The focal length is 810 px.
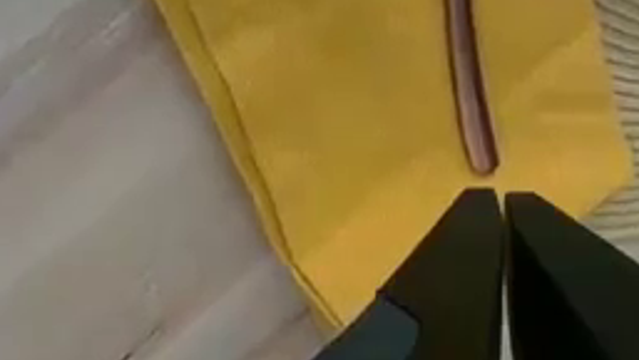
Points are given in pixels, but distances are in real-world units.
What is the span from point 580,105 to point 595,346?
0.212m

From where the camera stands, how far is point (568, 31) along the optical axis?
0.248 meters

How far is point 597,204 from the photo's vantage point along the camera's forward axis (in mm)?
284

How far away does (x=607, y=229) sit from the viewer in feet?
0.999

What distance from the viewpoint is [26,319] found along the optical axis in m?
0.219

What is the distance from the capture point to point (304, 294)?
24.5 centimetres

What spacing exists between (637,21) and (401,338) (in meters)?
0.238

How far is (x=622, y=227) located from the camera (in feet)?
1.011

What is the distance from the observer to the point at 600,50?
10.10 inches

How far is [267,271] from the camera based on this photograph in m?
0.242

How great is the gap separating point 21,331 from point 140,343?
0.031 metres

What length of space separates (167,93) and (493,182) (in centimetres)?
10.9

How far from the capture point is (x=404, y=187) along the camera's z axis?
0.244m

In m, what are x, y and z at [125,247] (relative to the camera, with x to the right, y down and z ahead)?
(-0.049, 0.017, 0.220)

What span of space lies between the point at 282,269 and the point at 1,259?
0.075m

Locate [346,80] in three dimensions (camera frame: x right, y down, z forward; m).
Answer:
(0.008, -0.028, 0.221)

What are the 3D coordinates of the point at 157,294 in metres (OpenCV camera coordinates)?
(-0.043, 0.030, 0.230)

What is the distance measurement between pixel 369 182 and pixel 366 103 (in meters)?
0.025
